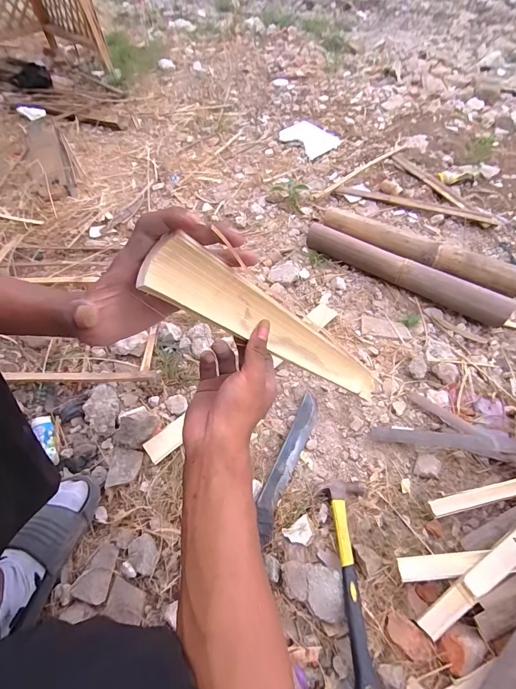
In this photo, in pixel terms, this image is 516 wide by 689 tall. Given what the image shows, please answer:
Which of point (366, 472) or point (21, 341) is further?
point (21, 341)

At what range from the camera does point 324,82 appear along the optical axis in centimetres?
189.9

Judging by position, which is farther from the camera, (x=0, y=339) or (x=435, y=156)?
(x=435, y=156)

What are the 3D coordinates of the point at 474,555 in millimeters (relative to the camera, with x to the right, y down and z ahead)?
(320, 311, 495)

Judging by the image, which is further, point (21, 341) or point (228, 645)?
point (21, 341)

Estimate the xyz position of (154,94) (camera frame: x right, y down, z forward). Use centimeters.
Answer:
(-61.5, -148.6, 195.0)

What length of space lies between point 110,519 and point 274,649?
466 mm

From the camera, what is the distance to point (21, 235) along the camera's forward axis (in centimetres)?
104.1

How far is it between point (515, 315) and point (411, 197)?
53.5 cm

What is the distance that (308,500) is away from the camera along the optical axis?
57.7cm

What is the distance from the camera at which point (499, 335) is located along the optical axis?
82.5 centimetres

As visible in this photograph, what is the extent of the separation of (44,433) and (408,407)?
71.9 centimetres

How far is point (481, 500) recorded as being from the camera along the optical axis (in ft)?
1.80

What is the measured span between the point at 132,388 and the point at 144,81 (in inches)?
89.22

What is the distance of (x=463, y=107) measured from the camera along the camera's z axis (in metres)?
1.59

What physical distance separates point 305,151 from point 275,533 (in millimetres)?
1410

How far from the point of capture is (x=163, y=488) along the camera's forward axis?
590mm

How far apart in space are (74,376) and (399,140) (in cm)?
153.8

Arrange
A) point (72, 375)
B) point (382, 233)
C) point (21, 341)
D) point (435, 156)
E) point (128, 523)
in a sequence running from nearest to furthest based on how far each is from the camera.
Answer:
point (128, 523), point (72, 375), point (21, 341), point (382, 233), point (435, 156)

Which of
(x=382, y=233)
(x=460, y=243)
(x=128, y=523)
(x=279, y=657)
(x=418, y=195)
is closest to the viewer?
(x=279, y=657)

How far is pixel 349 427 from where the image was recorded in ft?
2.22

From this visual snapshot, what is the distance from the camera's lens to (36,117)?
1.71 meters

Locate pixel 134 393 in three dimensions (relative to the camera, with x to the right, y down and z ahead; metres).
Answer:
(-0.260, 0.104, 0.699)
